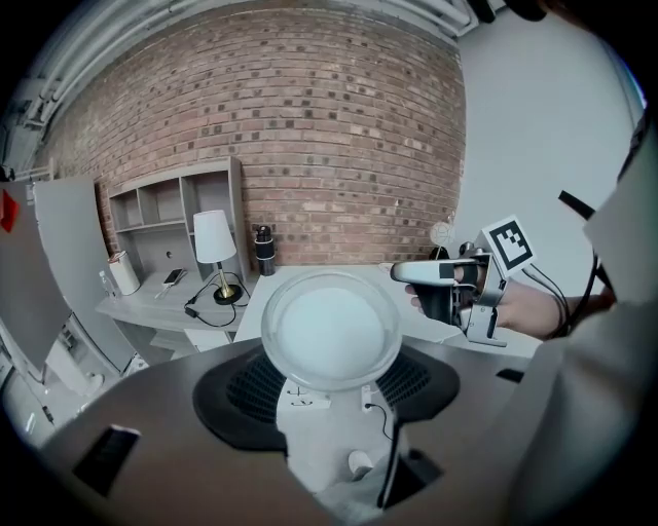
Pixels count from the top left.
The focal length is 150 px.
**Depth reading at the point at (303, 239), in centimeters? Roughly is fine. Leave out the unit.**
85

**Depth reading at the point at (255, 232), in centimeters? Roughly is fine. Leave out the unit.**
78

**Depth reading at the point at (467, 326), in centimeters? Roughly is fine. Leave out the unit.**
16

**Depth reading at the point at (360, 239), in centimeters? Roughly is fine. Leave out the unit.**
90

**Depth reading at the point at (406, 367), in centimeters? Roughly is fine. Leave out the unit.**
6

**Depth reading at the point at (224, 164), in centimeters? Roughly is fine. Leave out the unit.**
54

